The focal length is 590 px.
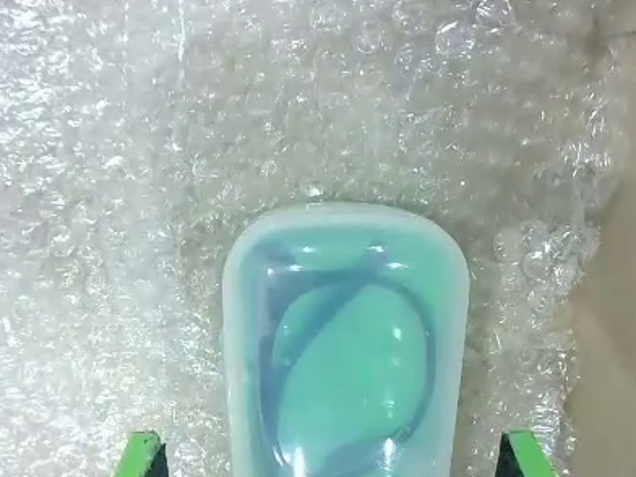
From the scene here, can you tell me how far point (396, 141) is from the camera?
152mm

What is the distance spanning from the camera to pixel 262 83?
0.150m

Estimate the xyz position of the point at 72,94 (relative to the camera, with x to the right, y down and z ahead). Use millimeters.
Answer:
(-68, -41, 151)

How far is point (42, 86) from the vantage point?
150 millimetres

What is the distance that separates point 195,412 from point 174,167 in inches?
2.87

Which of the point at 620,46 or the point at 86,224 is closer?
the point at 620,46

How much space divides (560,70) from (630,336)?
0.073 m

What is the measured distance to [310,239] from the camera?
0.458 ft

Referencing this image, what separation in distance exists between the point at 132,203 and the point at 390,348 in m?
0.080

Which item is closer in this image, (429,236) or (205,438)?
(429,236)

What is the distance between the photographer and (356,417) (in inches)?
5.81

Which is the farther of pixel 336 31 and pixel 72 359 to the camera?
pixel 72 359

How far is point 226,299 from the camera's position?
0.145 meters

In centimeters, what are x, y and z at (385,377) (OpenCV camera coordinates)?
(1.7, 3.5, 14.7)

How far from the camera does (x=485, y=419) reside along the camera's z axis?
6.50 inches

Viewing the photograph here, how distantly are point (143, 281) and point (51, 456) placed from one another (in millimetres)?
73

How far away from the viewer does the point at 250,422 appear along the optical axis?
14.8 cm

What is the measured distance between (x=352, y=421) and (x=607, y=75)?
115 mm

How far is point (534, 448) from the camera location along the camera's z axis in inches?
4.86

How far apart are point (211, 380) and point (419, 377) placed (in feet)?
0.202

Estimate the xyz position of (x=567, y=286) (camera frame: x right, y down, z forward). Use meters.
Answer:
(0.072, 0.013, 0.158)
